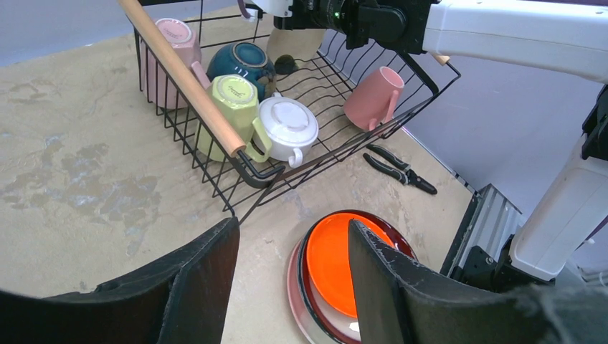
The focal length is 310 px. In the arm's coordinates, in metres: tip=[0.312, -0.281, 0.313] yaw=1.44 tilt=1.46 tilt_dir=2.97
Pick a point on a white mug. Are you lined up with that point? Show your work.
White mug: pixel (287, 118)
Where the gripper would land if lowered straight down: (213, 324)
Error right in the picture ≈ 0.055 m
Error up in the picture ≈ 0.288 m
Picture right, in the arm's axes = (cos(yaw), sin(yaw)) = (cos(1.44), sin(1.44)) = (0.130, 0.991)
Picture up, in the arm's axes = (-sin(yaw), cos(yaw)) = (-0.991, 0.130)
Move = error right × picture right + error up × picture up = 0.055 × (0.130, 0.991) + 0.288 × (-0.991, 0.130) = (-0.278, 0.092) m
Target = tip + move = (0.312, -0.281) + (-0.278, 0.092) = (0.034, -0.189) m
Distance to move = √((-0.278)² + 0.092²) = 0.293 m
Lined up (within 0.02 m)? 0.293 ≥ 0.02, so no
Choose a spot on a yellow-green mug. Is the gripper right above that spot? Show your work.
Yellow-green mug: pixel (231, 91)
Where the gripper would land if lowered straight down: (213, 324)
Error right in the picture ≈ -0.039 m (as if seen from straight overhead; perspective puts the point's pixel right of the landing spot)
Error up in the picture ≈ 0.251 m
Picture right, in the arm's axes = (cos(yaw), sin(yaw)) = (cos(1.44), sin(1.44)) = (0.130, 0.991)
Picture up, in the arm's axes = (-sin(yaw), cos(yaw)) = (-0.991, 0.130)
Move = error right × picture right + error up × picture up = -0.039 × (0.130, 0.991) + 0.251 × (-0.991, 0.130) = (-0.254, -0.006) m
Target = tip + move = (0.312, -0.281) + (-0.254, -0.006) = (0.058, -0.287) m
Distance to move = √((-0.254)² + (-0.006)²) = 0.254 m
Lined up (within 0.02 m)? 0.254 ≥ 0.02, so no
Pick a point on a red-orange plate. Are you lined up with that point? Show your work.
Red-orange plate: pixel (328, 241)
Where the gripper would land if lowered straight down: (213, 324)
Error right in the picture ≈ 0.139 m
Error up in the picture ≈ 0.113 m
Picture right, in the arm's axes = (cos(yaw), sin(yaw)) = (cos(1.44), sin(1.44)) = (0.130, 0.991)
Picture up, in the arm's axes = (-sin(yaw), cos(yaw)) = (-0.991, 0.130)
Move = error right × picture right + error up × picture up = 0.139 × (0.130, 0.991) + 0.113 × (-0.991, 0.130) = (-0.094, 0.152) m
Target = tip + move = (0.312, -0.281) + (-0.094, 0.152) = (0.218, -0.129) m
Distance to move = √((-0.094)² + 0.152²) = 0.179 m
Lined up (within 0.02 m)? 0.179 ≥ 0.02, so no
